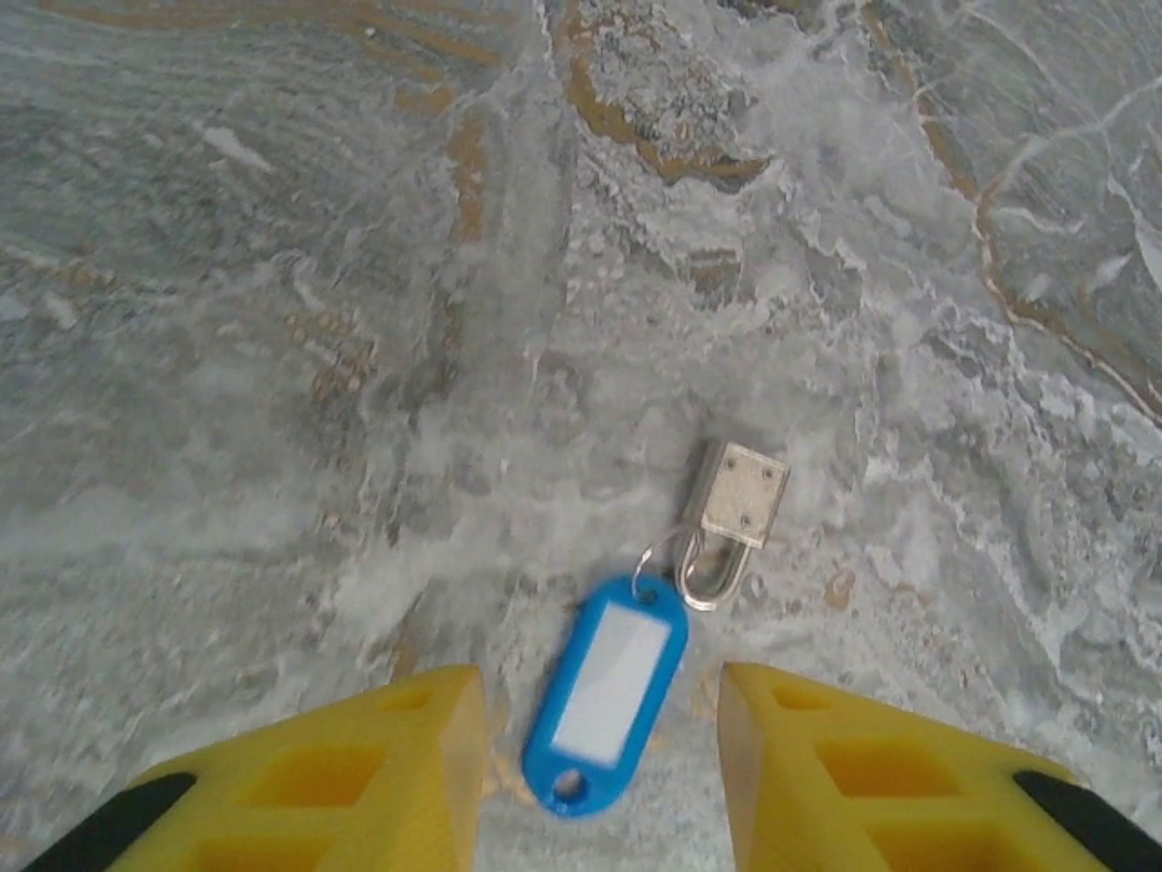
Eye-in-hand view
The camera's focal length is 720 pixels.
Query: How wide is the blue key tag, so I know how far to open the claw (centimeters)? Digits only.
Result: 2.2
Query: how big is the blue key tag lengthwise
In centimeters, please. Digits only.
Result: 4.9
